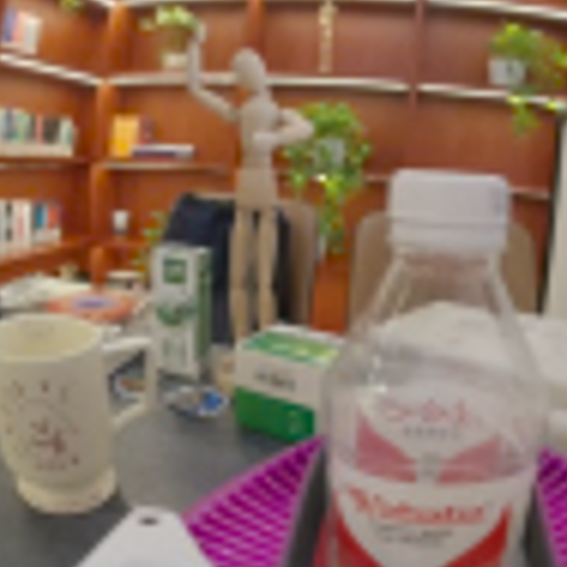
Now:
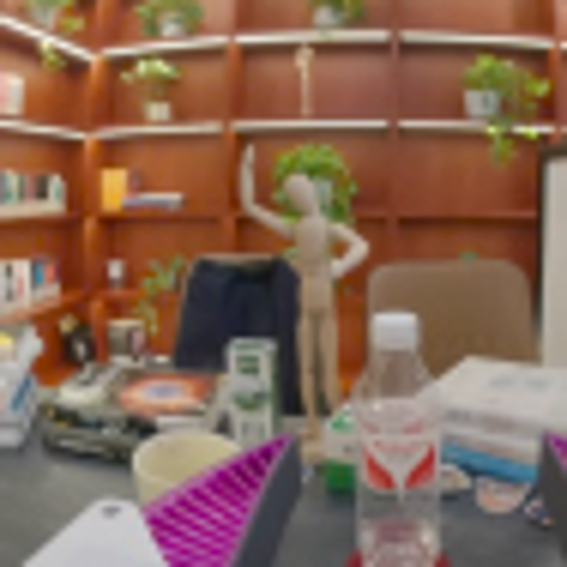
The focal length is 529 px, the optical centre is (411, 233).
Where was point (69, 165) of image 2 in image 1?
[81, 111]
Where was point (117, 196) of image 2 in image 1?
[127, 143]
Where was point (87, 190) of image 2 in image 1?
[97, 136]
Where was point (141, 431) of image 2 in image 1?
hidden
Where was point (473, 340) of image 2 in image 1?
hidden
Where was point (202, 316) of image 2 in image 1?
hidden
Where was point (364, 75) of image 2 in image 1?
[387, 36]
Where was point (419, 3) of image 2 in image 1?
out of view
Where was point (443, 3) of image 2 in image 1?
out of view
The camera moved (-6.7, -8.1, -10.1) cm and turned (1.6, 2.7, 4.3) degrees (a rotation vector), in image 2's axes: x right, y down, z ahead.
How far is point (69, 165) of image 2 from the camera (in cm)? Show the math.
In image 1: (81, 111)
Lens distortion: too large to triangulate
Estimated depth: about 238.5 cm
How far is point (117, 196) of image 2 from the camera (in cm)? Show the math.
In image 1: (127, 143)
Lens distortion: too large to triangulate
Estimated depth: about 239.0 cm
